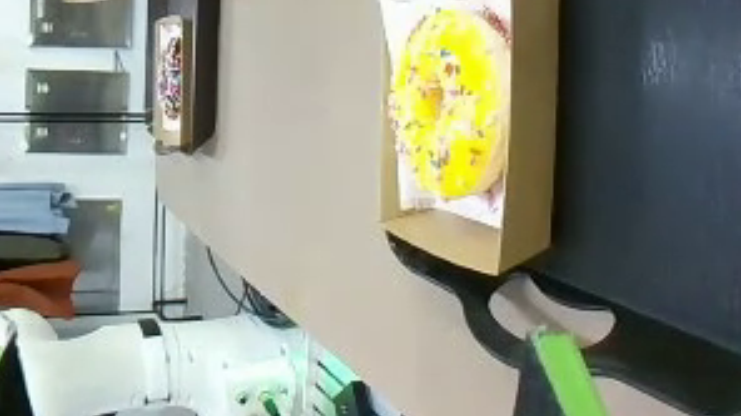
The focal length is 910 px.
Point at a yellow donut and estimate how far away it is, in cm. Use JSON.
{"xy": [454, 71], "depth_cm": 41.3}
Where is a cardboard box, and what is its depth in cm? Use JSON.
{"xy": [476, 246], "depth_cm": 39.9}
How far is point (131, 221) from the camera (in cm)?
444.6
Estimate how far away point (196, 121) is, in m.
0.972
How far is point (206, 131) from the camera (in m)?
0.977
